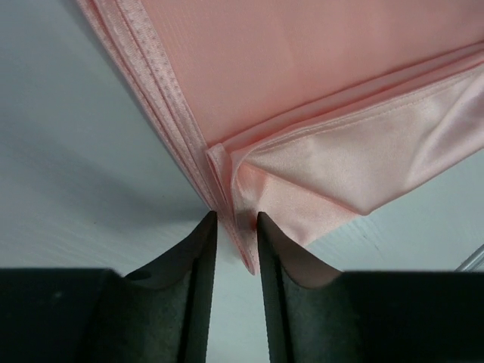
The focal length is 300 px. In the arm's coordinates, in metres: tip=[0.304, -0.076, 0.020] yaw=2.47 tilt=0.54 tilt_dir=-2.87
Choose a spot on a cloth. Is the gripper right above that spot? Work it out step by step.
Cloth: pixel (306, 113)
Where the gripper would land: (233, 216)
Offset right in the picture ~ 0.038 m
Offset up in the picture ~ 0.050 m
Picture right, in the arm's axes = (cos(yaw), sin(yaw)) = (cos(2.47), sin(2.47)) = (-0.783, 0.622)
Picture up, in the arm's axes = (-sin(yaw), cos(yaw)) = (-0.622, -0.783)
Move = offset right * picture right + offset up * picture up = 0.038 * (-0.783, 0.622) + 0.050 * (-0.622, -0.783) = (-0.061, -0.016) m
Target = tip + move = (0.304, -0.076) + (-0.061, -0.016) = (0.243, -0.092) m
Distance to move = sqrt((-0.061)**2 + (-0.016)**2) = 0.063 m
Lined up (within 0.02 m)? 0.063 >= 0.02, so no
